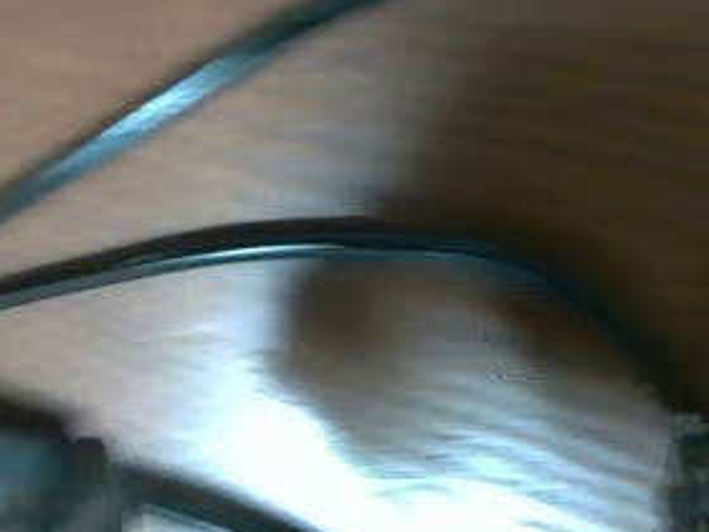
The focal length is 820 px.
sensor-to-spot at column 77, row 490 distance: 83 mm
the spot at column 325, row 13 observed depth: 111 mm
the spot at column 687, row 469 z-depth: 91 mm
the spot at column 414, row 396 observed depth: 117 mm
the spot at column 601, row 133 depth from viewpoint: 103 mm
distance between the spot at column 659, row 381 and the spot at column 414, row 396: 33 mm
